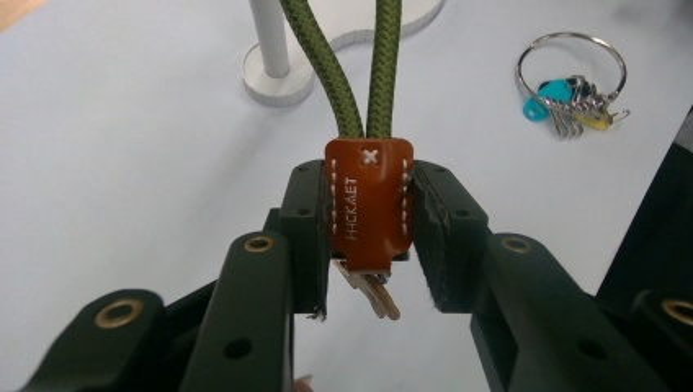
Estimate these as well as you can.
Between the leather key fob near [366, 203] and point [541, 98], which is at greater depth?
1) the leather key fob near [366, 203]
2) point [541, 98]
2
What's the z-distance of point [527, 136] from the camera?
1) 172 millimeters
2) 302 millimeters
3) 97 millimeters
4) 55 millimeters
2
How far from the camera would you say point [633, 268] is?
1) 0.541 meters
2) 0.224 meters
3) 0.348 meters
3
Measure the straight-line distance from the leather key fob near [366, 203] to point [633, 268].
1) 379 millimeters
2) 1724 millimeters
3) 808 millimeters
1
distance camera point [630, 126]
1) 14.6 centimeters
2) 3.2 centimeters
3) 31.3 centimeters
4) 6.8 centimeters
3
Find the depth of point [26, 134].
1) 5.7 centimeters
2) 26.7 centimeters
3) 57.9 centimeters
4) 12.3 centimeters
2
